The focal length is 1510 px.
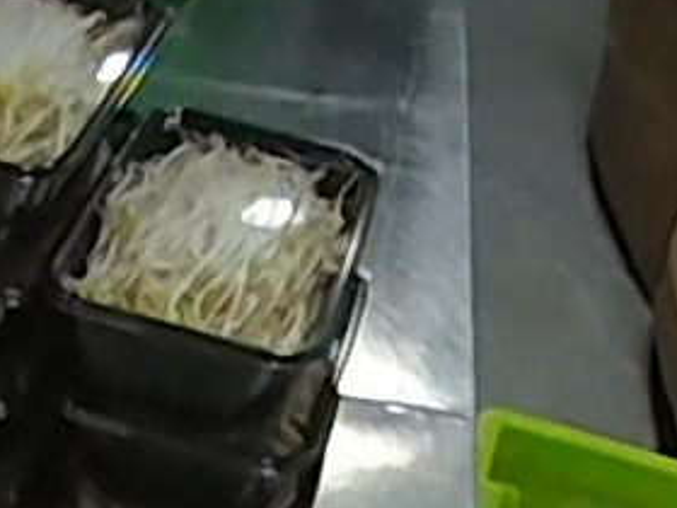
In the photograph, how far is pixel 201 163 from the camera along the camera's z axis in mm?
709

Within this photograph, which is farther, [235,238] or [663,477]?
[663,477]

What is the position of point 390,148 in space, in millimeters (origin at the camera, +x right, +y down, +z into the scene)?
(43, -88, 1268)

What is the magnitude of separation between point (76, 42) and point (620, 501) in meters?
0.608

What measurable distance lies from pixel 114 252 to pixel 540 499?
55.5 cm

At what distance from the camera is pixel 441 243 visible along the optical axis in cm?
117.5

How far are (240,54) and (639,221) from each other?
3.796 ft

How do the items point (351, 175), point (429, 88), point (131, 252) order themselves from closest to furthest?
point (131, 252) → point (351, 175) → point (429, 88)

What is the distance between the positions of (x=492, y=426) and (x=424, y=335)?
0.264 feet

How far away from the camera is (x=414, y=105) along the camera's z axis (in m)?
1.355

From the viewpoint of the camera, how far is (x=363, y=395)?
102.3cm

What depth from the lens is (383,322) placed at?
1.083 meters

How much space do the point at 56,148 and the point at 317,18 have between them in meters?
0.811

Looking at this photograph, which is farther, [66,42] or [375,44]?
[375,44]

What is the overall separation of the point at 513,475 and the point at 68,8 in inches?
22.30

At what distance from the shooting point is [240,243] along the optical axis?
2.151 feet

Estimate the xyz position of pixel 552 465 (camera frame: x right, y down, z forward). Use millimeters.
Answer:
(155, 154, 1111)

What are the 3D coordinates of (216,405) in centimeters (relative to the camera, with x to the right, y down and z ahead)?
(-5.2, 6.4, 63.8)

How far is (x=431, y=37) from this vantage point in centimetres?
146.2

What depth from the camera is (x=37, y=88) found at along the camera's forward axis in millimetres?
633

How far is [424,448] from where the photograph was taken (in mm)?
968

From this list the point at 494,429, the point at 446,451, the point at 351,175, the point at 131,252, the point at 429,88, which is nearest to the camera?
the point at 131,252

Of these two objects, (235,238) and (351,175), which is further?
(351,175)
